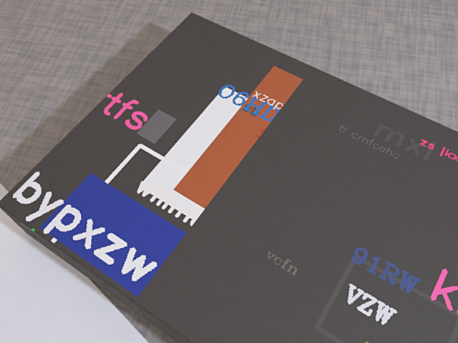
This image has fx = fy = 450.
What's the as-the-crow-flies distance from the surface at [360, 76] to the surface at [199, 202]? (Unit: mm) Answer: 143
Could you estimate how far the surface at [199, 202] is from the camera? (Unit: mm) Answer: 198
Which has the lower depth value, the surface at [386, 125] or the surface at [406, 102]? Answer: surface at [386, 125]
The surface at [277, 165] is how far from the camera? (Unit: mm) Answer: 207
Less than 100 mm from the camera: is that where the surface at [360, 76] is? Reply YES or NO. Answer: NO
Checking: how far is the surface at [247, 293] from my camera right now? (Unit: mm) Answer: 178
